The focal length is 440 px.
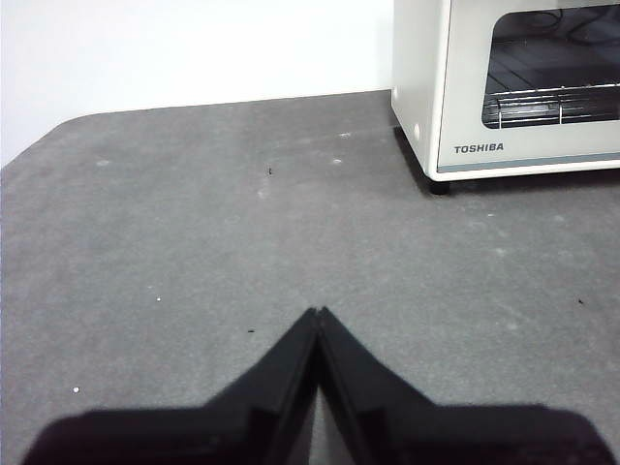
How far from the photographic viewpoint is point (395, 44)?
1.597ft

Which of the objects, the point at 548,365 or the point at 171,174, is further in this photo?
the point at 171,174

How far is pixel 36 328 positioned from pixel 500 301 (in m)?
0.312

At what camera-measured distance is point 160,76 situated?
663 millimetres

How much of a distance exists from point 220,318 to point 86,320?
93mm

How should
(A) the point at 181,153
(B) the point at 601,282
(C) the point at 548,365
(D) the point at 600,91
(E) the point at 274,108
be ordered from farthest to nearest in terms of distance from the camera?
(E) the point at 274,108 > (A) the point at 181,153 > (D) the point at 600,91 > (B) the point at 601,282 > (C) the point at 548,365

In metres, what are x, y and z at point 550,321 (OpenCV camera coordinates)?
(0.146, 0.055, 0.276)

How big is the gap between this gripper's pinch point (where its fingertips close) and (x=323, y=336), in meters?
0.015

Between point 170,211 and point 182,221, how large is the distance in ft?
0.080

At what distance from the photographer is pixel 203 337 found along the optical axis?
282 mm

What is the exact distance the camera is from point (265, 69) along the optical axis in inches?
26.06

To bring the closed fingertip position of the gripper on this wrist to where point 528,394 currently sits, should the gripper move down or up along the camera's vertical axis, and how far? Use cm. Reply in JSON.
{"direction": "down", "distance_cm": 5.6}

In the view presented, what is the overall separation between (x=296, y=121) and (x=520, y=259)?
0.374m

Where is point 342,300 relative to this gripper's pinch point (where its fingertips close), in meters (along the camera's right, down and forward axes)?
(0.016, 0.017, 0.179)

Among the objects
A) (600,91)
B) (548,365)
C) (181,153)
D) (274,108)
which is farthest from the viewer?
(274,108)

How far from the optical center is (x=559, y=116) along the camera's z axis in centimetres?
35.4

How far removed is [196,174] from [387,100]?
0.318 meters

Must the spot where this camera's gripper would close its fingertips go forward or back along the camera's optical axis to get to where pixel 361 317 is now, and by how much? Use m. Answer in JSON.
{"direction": "forward", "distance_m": 0.166}

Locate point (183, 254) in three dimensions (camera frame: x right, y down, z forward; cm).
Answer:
(-10.9, 1.7, 36.0)

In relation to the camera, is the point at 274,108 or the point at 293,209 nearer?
the point at 293,209

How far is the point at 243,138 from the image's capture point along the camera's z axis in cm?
56.8

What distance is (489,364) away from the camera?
0.251 meters

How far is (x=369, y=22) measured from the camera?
63.4 centimetres

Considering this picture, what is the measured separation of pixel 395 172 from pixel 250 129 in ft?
0.764

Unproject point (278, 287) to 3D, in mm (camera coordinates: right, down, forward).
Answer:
(-28, 39, 318)

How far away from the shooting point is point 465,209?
0.389m

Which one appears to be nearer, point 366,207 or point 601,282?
point 601,282
